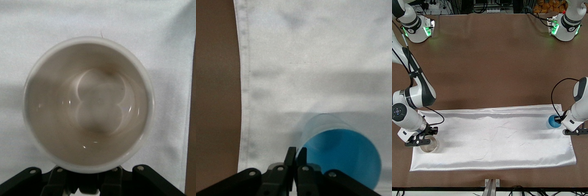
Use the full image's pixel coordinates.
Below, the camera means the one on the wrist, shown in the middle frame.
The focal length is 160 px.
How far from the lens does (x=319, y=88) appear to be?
0.204 metres

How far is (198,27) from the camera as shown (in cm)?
20.5

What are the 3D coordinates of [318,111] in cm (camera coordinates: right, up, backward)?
(3.2, -1.8, -20.7)

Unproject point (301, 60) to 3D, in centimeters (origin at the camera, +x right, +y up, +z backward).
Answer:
(0.9, 4.6, -20.0)

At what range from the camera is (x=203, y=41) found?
0.677 ft

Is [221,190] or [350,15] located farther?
[350,15]

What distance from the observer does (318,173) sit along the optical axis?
118 mm

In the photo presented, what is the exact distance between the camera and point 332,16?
191mm

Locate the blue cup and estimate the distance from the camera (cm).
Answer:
[341,155], 19.6 cm

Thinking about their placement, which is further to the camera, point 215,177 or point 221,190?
point 215,177

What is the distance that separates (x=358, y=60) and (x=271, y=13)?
0.120 m

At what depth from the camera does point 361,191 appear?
0.089 metres

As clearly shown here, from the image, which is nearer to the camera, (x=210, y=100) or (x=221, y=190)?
(x=221, y=190)

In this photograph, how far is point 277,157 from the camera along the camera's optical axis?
21.3cm

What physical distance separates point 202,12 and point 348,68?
0.189 meters

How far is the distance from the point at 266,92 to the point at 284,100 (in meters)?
0.025

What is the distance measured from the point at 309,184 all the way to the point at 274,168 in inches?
1.41

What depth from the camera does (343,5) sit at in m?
0.188
